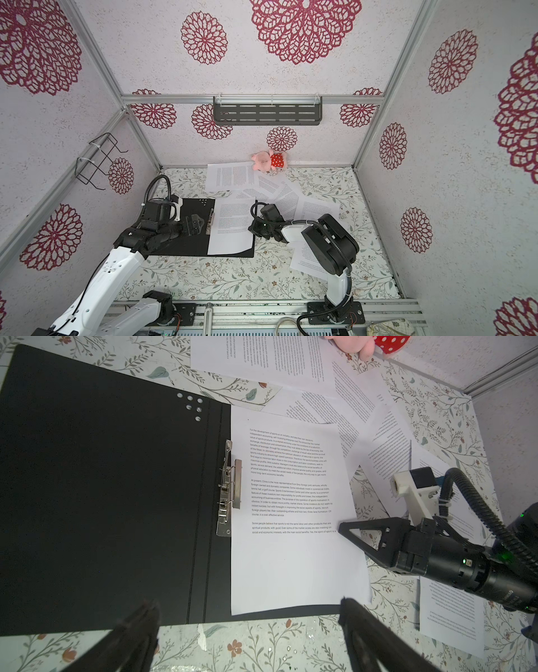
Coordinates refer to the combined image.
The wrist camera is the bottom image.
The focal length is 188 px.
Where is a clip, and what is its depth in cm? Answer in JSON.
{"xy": [228, 487], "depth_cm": 27.4}
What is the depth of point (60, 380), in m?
0.241
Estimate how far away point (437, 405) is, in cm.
52.6
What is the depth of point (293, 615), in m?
0.279
